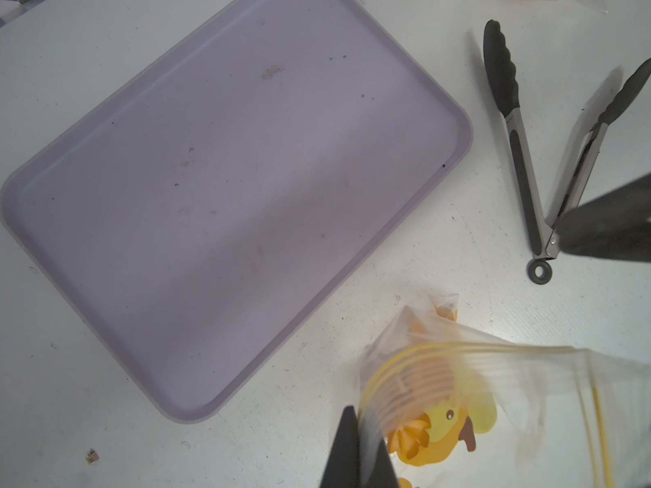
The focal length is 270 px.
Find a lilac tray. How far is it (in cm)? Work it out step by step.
Position in the image: (199, 210)
Endpoints: (85, 321), (382, 30)
Apparent size = sqrt((382 - 85)^2 + (321 - 30)^2) = 416 px
Real size: about 40.6 cm
Depth = focal length * real size / apparent size = 270 * 40.6 / 416 = 26.4 cm
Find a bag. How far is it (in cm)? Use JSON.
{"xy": [520, 414], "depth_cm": 26.8}
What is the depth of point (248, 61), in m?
0.29
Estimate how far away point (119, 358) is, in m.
0.24
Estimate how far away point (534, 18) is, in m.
0.32
